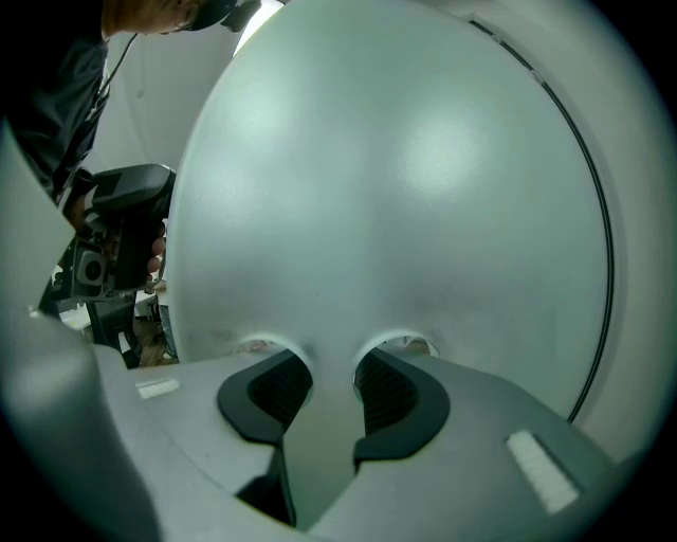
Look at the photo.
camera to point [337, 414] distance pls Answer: Estimated at 0.113 metres.
